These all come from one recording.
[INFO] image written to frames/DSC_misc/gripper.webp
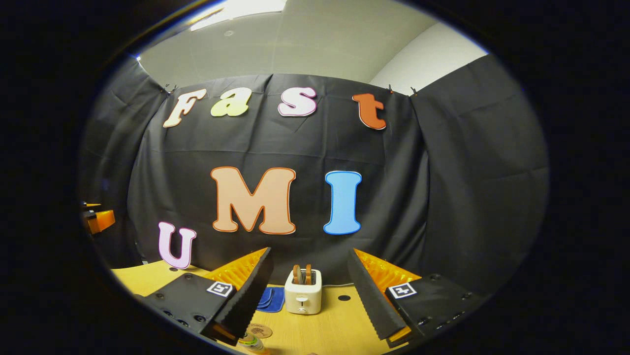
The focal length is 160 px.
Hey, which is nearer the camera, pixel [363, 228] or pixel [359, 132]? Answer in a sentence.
Pixel [363, 228] is nearer.
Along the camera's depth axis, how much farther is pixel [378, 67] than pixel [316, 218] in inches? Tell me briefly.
Roughly 61 inches.
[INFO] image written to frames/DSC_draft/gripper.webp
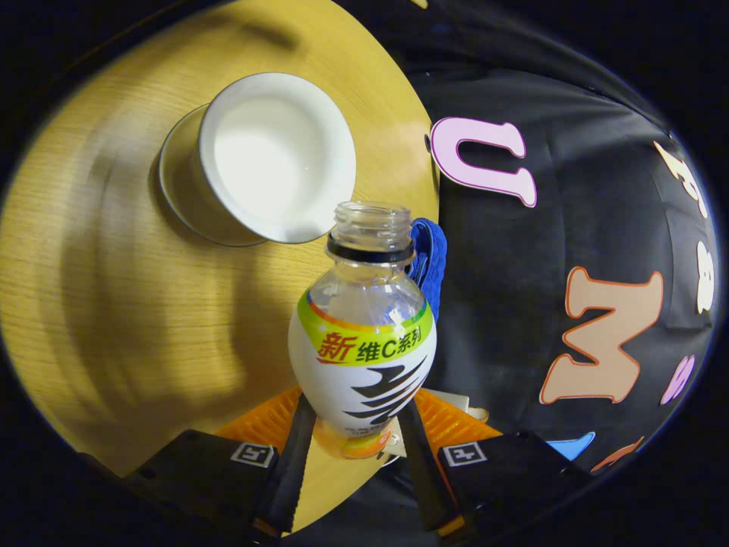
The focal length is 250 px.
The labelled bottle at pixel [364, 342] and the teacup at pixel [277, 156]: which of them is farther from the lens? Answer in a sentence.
The teacup is further away.
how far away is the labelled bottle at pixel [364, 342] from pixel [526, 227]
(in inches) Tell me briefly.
About 24 inches.
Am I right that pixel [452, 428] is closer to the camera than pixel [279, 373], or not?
Yes
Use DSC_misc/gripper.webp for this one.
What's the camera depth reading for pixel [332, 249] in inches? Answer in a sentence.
I'd say 25 inches.
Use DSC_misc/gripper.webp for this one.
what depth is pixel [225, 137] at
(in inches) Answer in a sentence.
It's 26 inches away.
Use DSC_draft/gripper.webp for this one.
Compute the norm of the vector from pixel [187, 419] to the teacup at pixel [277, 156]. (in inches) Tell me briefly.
Looks like 8 inches.
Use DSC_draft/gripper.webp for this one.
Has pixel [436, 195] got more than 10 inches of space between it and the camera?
Yes
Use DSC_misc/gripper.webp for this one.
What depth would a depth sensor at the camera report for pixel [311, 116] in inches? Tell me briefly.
30 inches or so.
